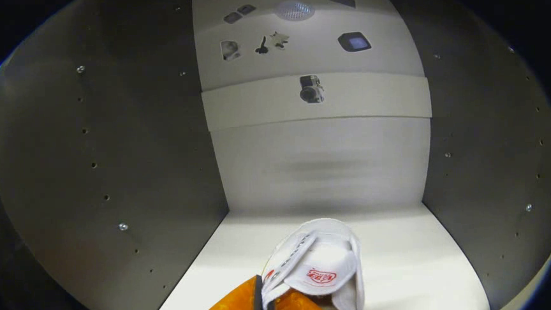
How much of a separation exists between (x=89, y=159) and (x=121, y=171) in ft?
0.116

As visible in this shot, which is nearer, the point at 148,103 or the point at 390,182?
the point at 148,103

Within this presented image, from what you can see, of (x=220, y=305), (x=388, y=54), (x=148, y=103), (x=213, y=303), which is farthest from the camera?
(x=388, y=54)

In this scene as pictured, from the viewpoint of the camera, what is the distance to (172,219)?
19.5cm

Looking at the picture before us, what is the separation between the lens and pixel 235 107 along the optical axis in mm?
292

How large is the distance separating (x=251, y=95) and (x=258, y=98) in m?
0.012

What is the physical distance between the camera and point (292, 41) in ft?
0.847

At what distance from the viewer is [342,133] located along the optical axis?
27.6cm

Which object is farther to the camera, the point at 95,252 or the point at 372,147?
the point at 372,147

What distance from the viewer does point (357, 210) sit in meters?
0.296

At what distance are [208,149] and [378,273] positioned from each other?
286 mm

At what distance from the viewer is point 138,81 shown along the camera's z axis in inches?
6.60

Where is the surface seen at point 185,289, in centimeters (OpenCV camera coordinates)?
(-9.5, 15.7, 15.9)

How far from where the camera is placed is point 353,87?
259mm

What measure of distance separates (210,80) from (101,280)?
0.311 m

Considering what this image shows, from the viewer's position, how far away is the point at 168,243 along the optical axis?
7.00 inches

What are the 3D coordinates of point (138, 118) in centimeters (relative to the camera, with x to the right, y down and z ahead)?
(-13.0, -4.6, 16.8)

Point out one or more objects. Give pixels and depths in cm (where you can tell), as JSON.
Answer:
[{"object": "open shoe cabinet", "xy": [106, 164], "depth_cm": 12.7}, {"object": "pale horizontal band", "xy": [370, 98]}, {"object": "pale back panel", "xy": [323, 164], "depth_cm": 29.1}]
